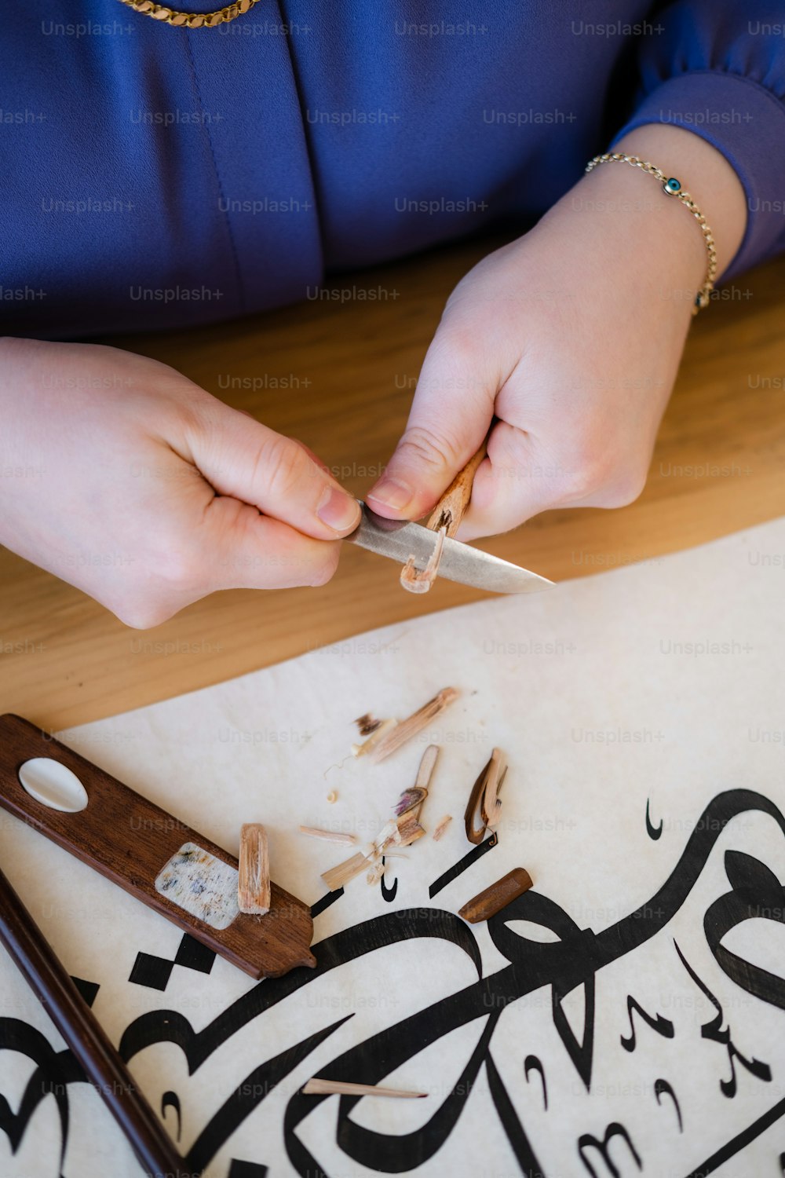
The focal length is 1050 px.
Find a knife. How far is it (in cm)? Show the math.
Pixel: (443, 543)
Opposite edges: (360, 520), (551, 581)
Apparent size = √((551 - 360)² + (581 - 520)²) = 201 px
Actual size ≈ 6.9 cm
Depth = focal length · actual size / apparent size = 1050 · 6.9 / 201 = 36.0 cm
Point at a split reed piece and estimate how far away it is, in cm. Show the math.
Pixel: (443, 524)
Opposite edges: (410, 591), (486, 438)
Apparent size = √((486 - 410)² + (591 - 438)²) = 171 px
Actual size ≈ 5.9 cm
Depth = focal length · actual size / apparent size = 1050 · 5.9 / 171 = 36.2 cm
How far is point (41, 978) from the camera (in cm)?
32.6
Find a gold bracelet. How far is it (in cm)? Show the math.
Pixel: (685, 200)
Opposite edges: (619, 151), (716, 276)
Apparent size = √((716 - 619)² + (276 - 151)²) = 158 px
Actual size ≈ 6.0 cm
Depth = focal length · actual size / apparent size = 1050 · 6.0 / 158 = 39.9 cm
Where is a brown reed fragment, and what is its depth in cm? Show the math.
Pixel: (497, 895)
Opposite edges: (464, 919), (528, 874)
Apparent size = √((528 - 464)² + (919 - 874)²) = 78 px
Actual size ≈ 2.6 cm
Depth = focal length · actual size / apparent size = 1050 · 2.6 / 78 = 35.0 cm
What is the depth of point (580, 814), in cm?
36.8
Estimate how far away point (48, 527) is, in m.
0.359
